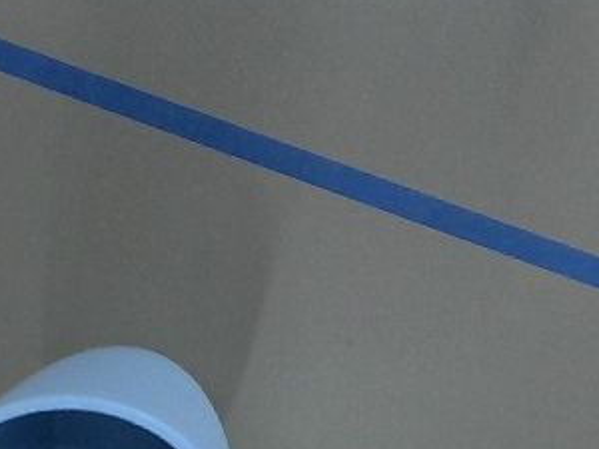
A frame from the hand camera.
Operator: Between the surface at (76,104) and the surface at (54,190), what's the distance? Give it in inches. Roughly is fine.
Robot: 1 inch
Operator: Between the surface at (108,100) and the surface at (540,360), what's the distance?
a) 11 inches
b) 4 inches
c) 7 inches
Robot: c
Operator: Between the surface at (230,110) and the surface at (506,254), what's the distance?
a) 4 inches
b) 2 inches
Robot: a
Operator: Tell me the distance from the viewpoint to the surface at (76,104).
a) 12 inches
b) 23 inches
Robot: a
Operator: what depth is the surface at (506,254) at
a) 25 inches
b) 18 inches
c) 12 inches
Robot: c
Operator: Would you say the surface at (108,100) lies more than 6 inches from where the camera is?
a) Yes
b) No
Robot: a
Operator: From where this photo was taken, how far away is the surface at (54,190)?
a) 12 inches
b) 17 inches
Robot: a
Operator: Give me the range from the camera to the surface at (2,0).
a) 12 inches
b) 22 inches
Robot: a
